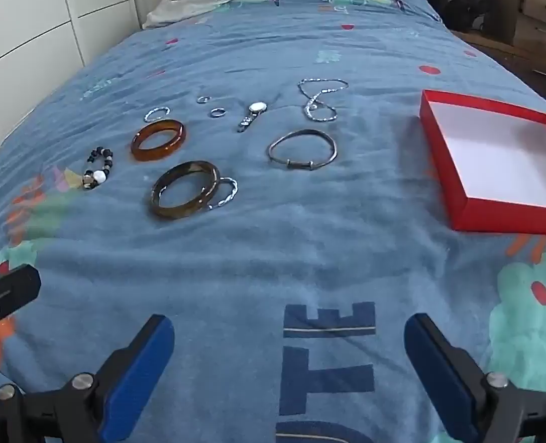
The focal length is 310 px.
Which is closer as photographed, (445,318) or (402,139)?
(445,318)

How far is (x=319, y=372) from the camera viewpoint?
17.0cm

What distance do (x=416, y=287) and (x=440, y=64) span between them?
0.557m

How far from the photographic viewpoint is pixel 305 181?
10.95 inches

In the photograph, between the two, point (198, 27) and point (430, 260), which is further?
point (198, 27)

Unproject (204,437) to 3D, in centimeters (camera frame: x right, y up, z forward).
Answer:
(-4.3, -13.0, 15.0)

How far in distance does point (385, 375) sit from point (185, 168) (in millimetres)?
270

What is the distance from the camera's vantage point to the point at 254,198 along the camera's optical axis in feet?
0.893

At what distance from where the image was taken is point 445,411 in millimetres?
66

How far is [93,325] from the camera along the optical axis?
20.3cm

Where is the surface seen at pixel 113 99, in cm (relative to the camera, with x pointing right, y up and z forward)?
(-31.1, 23.8, 51.1)

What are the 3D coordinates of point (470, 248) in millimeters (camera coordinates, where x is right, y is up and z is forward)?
(159, -21, 211)

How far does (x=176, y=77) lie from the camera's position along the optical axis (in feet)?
1.746

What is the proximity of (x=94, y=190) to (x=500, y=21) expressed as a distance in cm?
203.0

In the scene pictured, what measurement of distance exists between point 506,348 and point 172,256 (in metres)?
0.262

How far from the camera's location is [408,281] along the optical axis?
0.202m

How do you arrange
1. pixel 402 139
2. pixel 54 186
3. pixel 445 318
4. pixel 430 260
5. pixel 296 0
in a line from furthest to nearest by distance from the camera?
pixel 296 0, pixel 54 186, pixel 402 139, pixel 430 260, pixel 445 318

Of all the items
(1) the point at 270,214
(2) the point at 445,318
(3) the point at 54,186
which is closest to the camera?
(2) the point at 445,318

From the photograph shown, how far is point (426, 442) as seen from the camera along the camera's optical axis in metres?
0.131

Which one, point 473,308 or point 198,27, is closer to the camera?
point 473,308

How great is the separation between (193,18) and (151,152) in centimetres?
115.3

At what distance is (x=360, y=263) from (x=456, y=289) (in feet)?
0.249

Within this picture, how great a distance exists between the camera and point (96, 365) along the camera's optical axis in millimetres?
180
